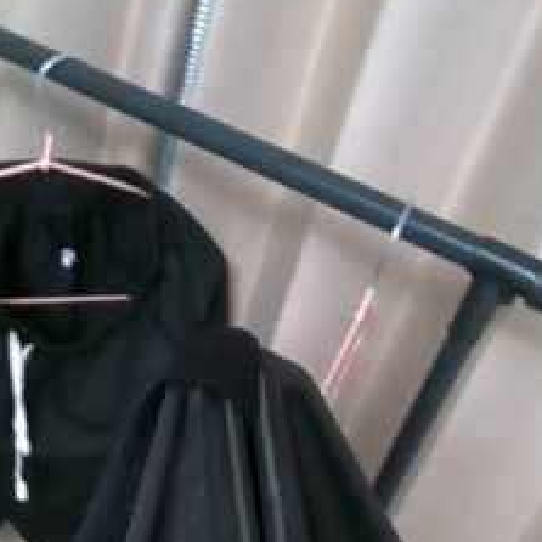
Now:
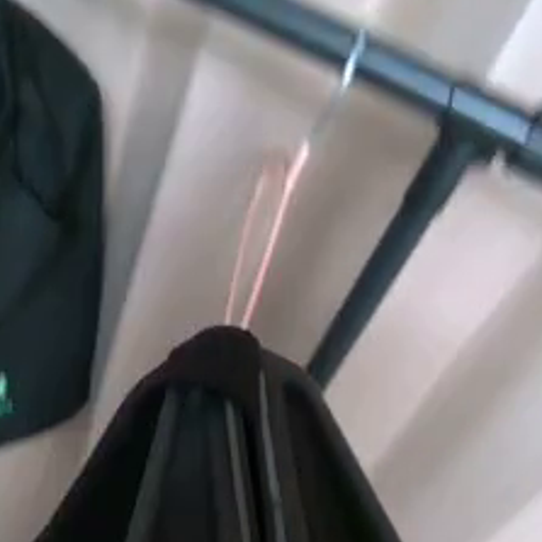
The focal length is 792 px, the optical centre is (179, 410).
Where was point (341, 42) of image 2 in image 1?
[392, 215]
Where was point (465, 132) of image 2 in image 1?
[489, 277]
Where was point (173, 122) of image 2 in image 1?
[286, 291]
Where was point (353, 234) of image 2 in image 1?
hidden
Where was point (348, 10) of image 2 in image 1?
[429, 207]
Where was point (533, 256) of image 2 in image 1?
out of view
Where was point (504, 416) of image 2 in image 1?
out of view
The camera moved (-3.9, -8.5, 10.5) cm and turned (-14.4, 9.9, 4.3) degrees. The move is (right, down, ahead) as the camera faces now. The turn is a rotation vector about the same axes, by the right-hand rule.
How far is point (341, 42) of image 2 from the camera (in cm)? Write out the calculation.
Same point in image 1: (392, 215)
Lens distortion: small
Corrected for the turn = (392, 215) rotated by (14.4, -9.9, -4.3) degrees = (240, -17)
Parallax in x = 240 - 341 = -101 px
Pixels from centre = 240 - 179 = 61 px
Depth = (focal length * move right - pixels from centre * move ahead) / parallax = (792 * (-3.9) - 61 * 10.5) / (-101) = (-3088.8 - 640.5) / (-101) = -3729.3 / (-101) = 36.9 cm
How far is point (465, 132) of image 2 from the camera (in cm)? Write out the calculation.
Same point in image 1: (489, 277)
Lens distortion: small
Corrected for the turn = (489, 277) rotated by (14.4, -9.9, -4.3) degrees = (339, 52)
Parallax in x = 339 - 465 = -126 px
Pixels from centre = 339 - 179 = 160 px
Depth = (focal length * move right - pixels from centre * move ahead) / parallax = (792 * (-3.9) - 160 * 10.5) / (-126) = (-3088.8 - 1680) / (-126) = -4768.8 / (-126) = 37.8 cm
